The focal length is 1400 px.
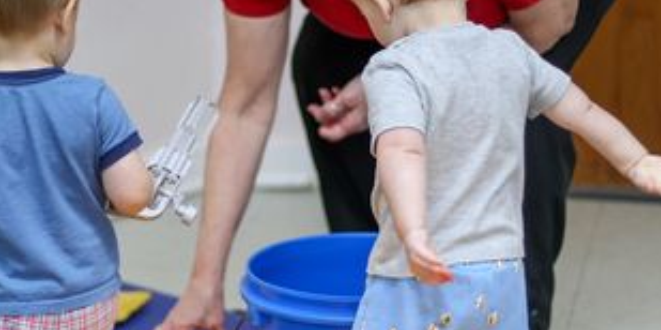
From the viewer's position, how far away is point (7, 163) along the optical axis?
1547 mm

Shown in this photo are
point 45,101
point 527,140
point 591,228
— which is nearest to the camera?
point 45,101

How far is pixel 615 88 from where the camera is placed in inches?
131

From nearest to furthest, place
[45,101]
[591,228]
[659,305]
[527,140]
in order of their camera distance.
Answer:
1. [45,101]
2. [527,140]
3. [659,305]
4. [591,228]

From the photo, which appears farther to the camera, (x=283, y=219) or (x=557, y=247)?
(x=283, y=219)

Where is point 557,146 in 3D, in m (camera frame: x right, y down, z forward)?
(0.36, -0.03, 2.22)

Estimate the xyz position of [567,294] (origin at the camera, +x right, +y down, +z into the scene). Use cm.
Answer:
(46, 25, 272)

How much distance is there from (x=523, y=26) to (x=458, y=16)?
42 centimetres

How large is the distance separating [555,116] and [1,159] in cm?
64

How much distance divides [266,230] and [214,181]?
105 centimetres

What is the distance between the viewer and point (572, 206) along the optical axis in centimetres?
331

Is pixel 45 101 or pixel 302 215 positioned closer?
pixel 45 101

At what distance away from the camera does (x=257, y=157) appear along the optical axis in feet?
7.16

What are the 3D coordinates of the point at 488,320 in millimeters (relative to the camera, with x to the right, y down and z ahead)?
(180, 176, 1589)

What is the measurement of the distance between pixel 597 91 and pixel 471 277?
186 cm

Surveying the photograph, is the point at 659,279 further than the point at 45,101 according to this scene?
Yes

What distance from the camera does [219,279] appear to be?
211cm

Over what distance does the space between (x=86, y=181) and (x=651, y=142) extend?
80.2 inches

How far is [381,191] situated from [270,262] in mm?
408

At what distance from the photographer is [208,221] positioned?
6.96 feet

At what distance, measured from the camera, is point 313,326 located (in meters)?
1.75

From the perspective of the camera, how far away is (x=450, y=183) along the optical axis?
1545 millimetres

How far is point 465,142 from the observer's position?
1537 millimetres
